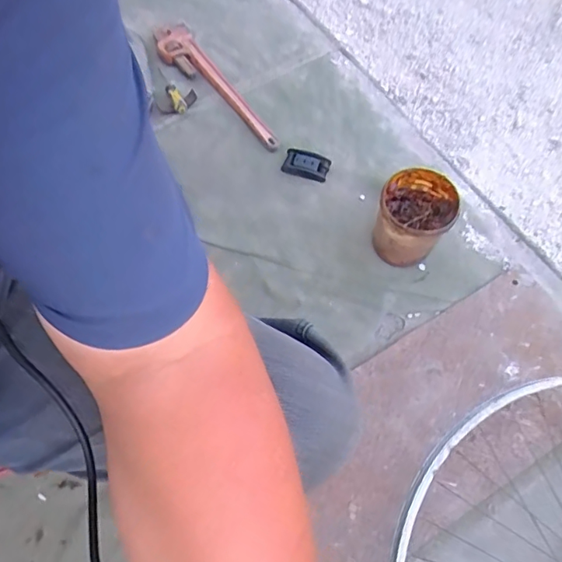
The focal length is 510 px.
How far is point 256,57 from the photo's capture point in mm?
1110

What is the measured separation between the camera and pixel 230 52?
3.715 ft

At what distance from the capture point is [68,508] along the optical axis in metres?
0.73

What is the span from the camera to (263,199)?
98.2 cm

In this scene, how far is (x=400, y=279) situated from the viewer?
90.1cm

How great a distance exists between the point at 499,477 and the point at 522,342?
0.738ft

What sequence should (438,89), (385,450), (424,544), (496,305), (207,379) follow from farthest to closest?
(438,89) > (496,305) > (385,450) > (424,544) > (207,379)

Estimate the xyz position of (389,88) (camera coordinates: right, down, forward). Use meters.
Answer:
(0.234, -0.414, 1.129)

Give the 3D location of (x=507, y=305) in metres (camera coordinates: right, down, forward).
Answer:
(0.379, 0.041, 0.865)

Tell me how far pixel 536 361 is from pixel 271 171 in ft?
1.89

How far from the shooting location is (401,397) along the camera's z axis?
0.81 metres

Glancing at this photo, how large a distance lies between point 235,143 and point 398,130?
33.0cm

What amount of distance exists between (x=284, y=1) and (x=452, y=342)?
0.85m

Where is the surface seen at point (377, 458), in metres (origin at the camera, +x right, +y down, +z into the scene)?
(0.146, 0.270, 0.769)

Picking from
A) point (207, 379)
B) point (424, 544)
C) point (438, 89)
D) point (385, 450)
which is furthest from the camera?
point (438, 89)

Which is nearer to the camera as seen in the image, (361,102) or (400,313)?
(400,313)

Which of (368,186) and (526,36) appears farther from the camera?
(526,36)

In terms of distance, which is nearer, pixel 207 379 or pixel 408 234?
pixel 207 379

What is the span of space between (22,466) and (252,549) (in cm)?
27.1

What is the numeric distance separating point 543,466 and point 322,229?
1.671 feet

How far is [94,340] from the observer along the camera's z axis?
0.23m

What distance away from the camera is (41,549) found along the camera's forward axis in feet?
2.30

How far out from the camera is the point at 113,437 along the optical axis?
0.26m
